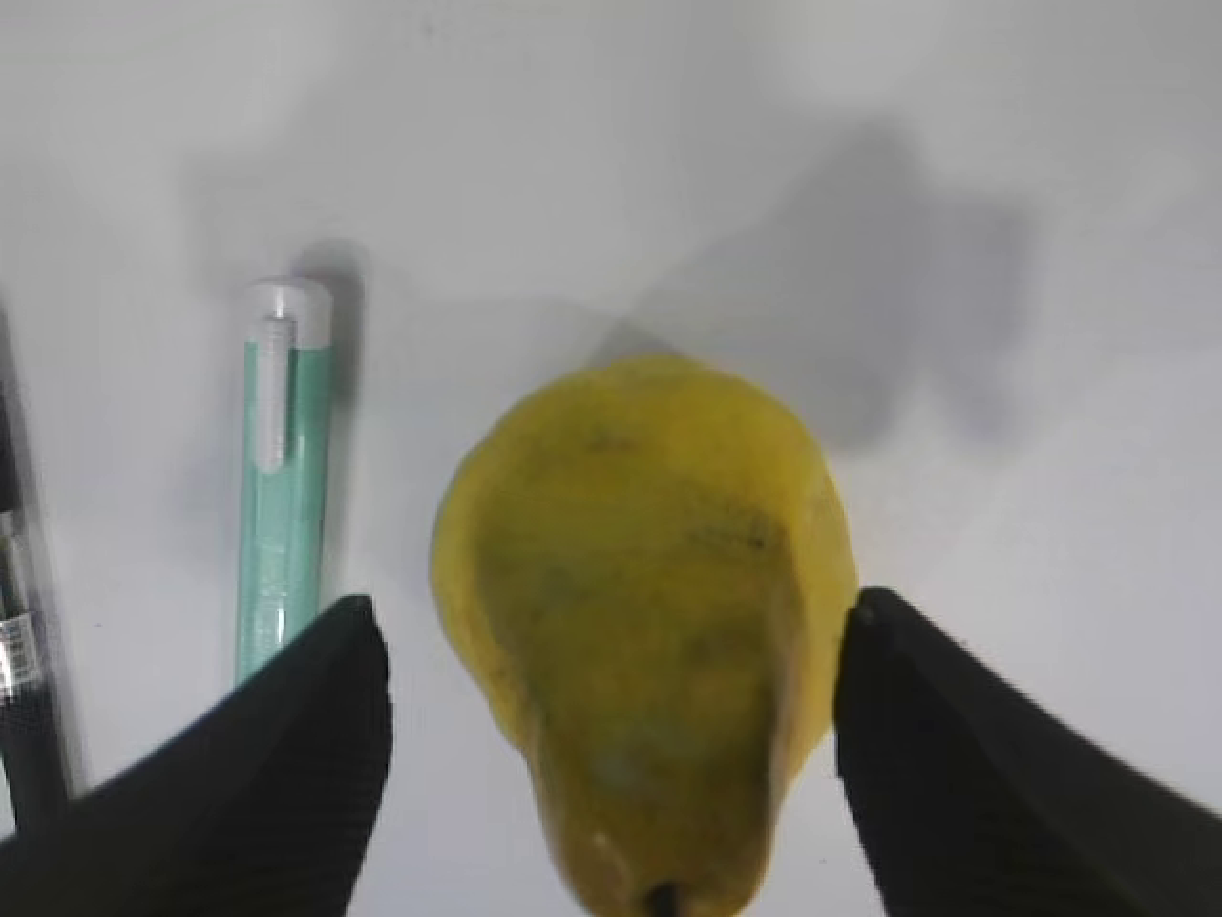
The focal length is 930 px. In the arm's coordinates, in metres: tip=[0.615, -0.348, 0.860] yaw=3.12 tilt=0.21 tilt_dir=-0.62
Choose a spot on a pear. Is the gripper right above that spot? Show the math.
Pear: at (650, 612)
Spot straight below the gripper: (605, 618)
Gap right in the image ~ 0.007 m
Gap up in the image ~ 0.006 m
Image right, in the arm's axes = (cos(yaw), sin(yaw)) = (cos(3.12), sin(3.12)) = (-1.000, 0.022)
Image up, in the arm's axes = (-sin(yaw), cos(yaw)) = (-0.022, -1.000)
Move = gap right * image right + gap up * image up = 0.007 * (-1.000, 0.022) + 0.006 * (-0.022, -1.000) = (-0.007, -0.006) m
New position = tip + move = (0.615, -0.348) + (-0.007, -0.006) = (0.608, -0.354) m
Distance to move = sqrt((-0.007)**2 + (-0.006)**2) = 0.009 m
Lined up (within 0.02 m)? 0.009 < 0.02, so yes
